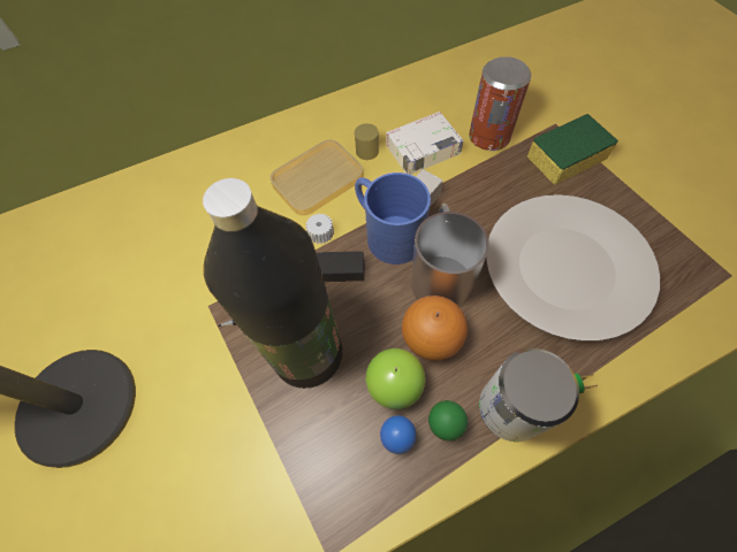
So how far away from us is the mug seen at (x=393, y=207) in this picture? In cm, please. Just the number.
61.9
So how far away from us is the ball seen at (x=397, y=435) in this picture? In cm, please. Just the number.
46.3
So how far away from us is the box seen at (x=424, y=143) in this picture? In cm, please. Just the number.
66.8
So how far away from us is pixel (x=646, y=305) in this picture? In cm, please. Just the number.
54.3
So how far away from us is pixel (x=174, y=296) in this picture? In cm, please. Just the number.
59.6
